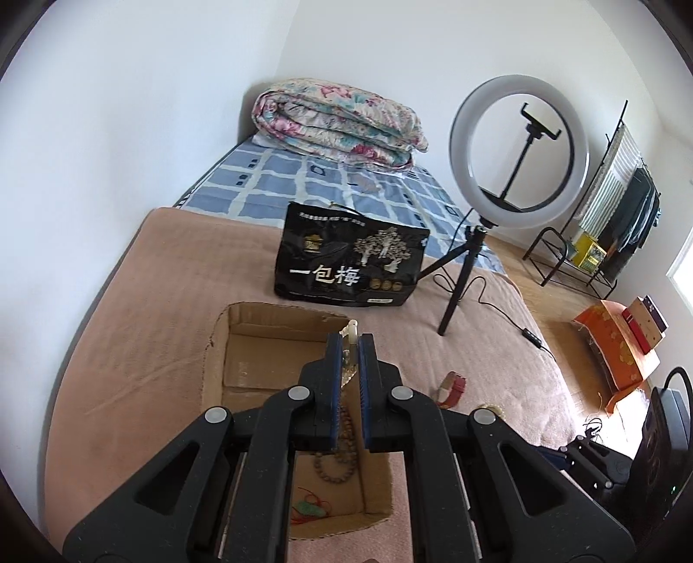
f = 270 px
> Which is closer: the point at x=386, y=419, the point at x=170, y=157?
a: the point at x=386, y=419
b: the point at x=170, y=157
a
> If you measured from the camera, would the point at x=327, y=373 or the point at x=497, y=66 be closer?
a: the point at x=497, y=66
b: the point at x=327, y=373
b
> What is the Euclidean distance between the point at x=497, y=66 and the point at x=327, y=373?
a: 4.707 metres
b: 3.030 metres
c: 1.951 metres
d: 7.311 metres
c
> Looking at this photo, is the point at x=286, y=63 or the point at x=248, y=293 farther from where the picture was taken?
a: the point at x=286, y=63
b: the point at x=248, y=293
a
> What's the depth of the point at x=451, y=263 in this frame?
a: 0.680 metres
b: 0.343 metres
a
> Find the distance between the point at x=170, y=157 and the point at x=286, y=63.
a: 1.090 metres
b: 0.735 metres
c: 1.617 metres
a
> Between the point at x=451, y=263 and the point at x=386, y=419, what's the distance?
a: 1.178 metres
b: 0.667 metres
b
